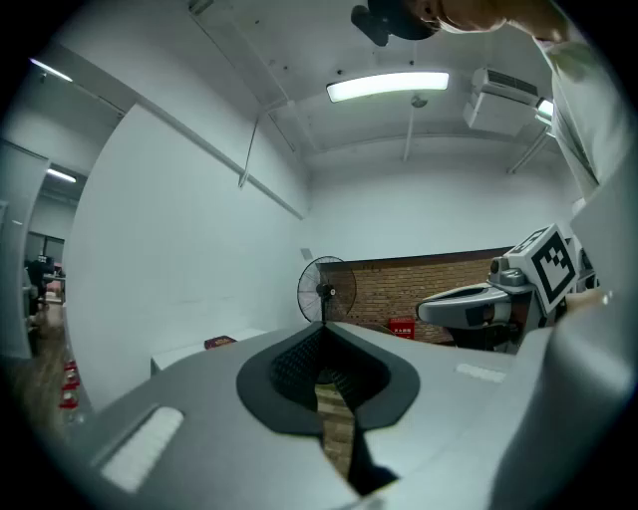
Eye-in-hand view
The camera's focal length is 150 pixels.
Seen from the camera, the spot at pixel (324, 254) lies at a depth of 229.3 cm.
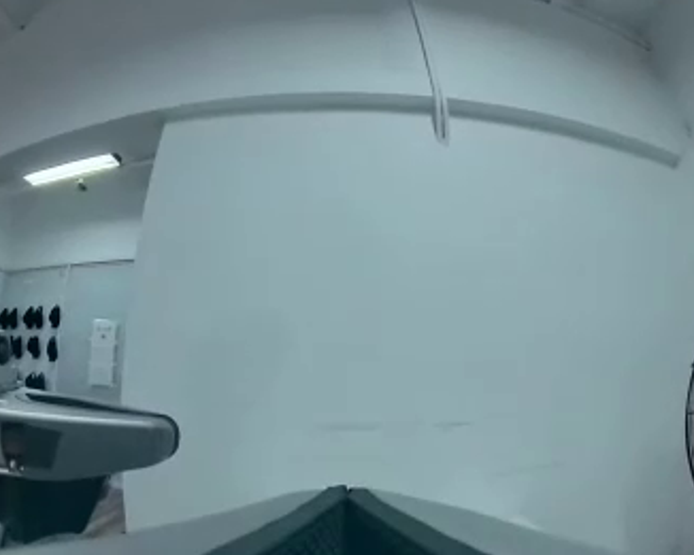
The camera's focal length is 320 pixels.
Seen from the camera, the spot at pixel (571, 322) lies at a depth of 89.5 cm.
